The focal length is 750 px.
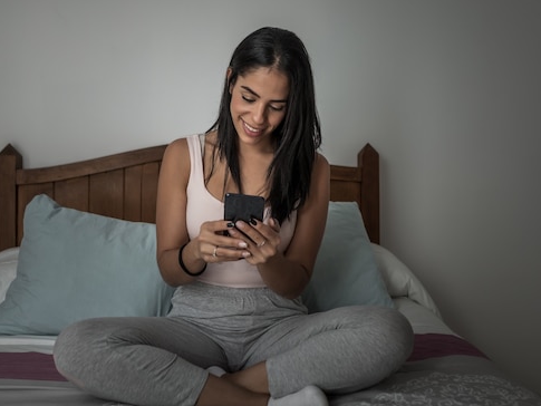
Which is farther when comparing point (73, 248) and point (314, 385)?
point (73, 248)

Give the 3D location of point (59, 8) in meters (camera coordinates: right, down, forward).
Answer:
(-0.75, -0.69, 2.66)

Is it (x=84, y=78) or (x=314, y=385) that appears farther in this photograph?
(x=84, y=78)

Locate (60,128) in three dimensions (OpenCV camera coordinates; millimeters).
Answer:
(-746, -264, 2662)

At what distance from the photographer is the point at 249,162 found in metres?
1.85

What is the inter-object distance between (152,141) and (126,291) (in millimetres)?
796

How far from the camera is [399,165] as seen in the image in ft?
9.38

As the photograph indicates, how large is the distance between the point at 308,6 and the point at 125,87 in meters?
0.74

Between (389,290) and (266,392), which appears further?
(389,290)

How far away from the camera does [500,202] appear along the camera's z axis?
2.93 m

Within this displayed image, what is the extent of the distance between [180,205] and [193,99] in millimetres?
1032

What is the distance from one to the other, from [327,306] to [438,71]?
1.19 m

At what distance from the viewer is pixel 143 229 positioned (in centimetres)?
223

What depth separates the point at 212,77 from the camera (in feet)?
8.95

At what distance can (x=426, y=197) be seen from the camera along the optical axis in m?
2.88

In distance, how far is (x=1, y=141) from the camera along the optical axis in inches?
104

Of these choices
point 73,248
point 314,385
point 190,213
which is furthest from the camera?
point 73,248

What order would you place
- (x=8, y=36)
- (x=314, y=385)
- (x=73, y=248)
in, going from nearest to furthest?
(x=314, y=385) < (x=73, y=248) < (x=8, y=36)

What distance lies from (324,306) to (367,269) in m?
0.21

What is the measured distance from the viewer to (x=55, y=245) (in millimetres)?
2126

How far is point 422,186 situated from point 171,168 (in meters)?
1.35

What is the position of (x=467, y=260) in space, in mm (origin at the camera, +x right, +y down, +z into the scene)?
(764, 222, 2922)

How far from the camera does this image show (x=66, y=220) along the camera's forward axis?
220 centimetres
